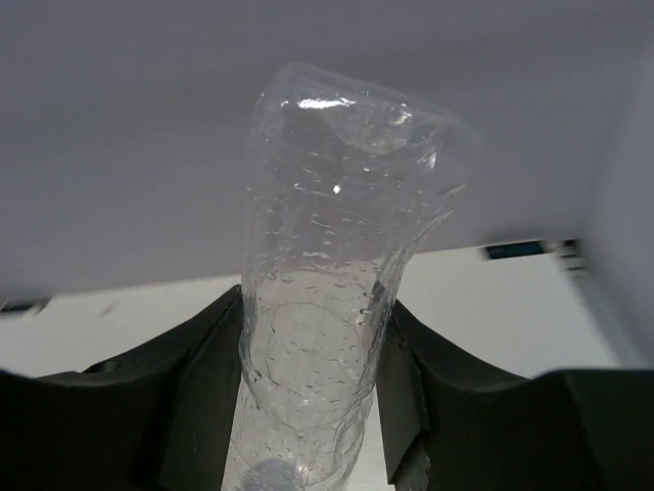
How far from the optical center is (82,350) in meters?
0.70

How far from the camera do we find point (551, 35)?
0.47 metres

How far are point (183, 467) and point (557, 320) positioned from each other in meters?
0.63

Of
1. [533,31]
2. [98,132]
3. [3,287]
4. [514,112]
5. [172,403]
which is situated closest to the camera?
[172,403]

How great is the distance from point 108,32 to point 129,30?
0.03 metres

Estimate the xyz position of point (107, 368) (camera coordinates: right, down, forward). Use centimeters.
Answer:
(-4.1, 2.2, 7.5)

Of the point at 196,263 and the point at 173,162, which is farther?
the point at 196,263

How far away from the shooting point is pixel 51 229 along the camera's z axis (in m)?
0.74

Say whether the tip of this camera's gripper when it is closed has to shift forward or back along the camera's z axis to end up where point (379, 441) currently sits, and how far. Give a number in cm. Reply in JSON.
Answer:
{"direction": "forward", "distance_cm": 36.2}

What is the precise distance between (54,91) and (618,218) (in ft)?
2.83

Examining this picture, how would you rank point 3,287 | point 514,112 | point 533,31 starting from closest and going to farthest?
point 533,31 < point 514,112 < point 3,287

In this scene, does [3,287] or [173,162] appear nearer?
[173,162]

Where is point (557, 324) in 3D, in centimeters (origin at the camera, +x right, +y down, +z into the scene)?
(33.6, 10.7, 57.9)

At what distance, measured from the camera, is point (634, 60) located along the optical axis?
1.615ft

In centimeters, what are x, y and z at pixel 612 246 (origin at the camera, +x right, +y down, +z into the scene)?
(46.7, -0.9, 64.8)

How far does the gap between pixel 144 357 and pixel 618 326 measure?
2.193ft

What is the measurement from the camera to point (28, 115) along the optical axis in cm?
57.5

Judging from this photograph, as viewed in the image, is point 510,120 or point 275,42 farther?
point 510,120

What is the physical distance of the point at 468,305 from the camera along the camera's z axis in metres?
0.63

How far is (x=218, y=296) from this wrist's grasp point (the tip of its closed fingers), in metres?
0.62

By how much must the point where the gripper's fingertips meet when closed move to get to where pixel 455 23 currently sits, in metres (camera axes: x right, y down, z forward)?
(0.158, -0.288, 0.321)

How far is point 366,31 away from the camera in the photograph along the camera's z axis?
1.579 ft

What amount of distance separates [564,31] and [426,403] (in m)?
0.56

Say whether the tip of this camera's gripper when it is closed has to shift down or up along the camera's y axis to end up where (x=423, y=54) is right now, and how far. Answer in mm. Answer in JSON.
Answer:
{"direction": "up", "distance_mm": 263}

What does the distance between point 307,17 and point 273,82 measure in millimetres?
91

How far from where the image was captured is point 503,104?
0.54 meters

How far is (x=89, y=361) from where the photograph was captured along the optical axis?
0.69 m
